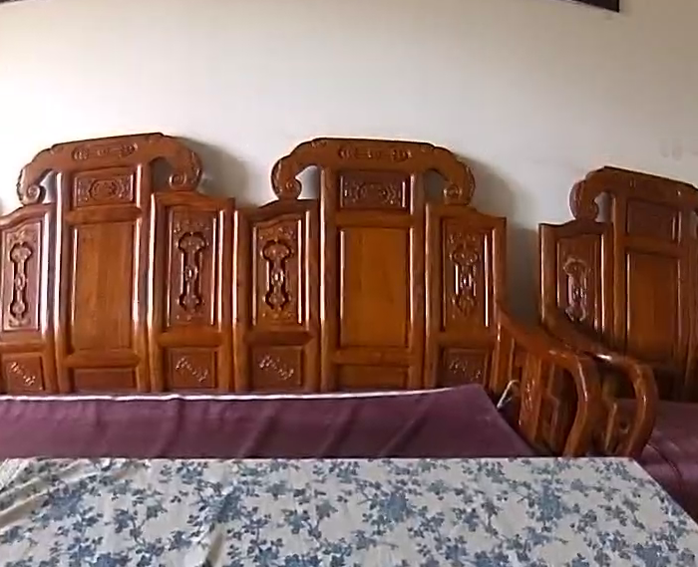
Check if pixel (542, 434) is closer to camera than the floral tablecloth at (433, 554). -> no
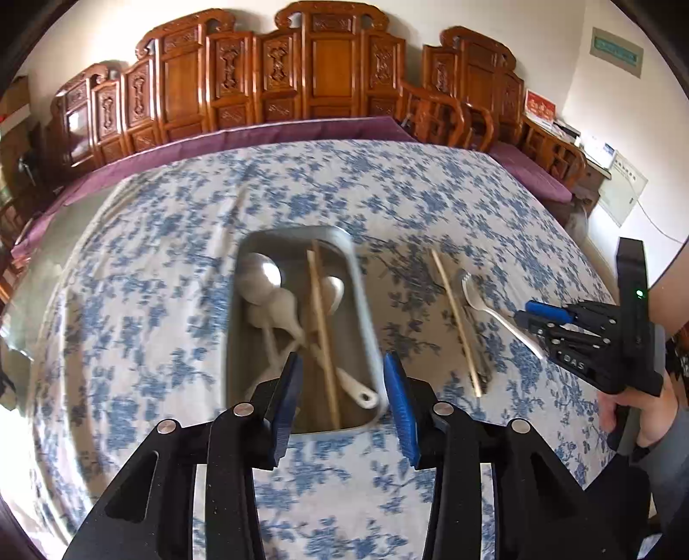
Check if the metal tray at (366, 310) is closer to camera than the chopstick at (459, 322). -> yes
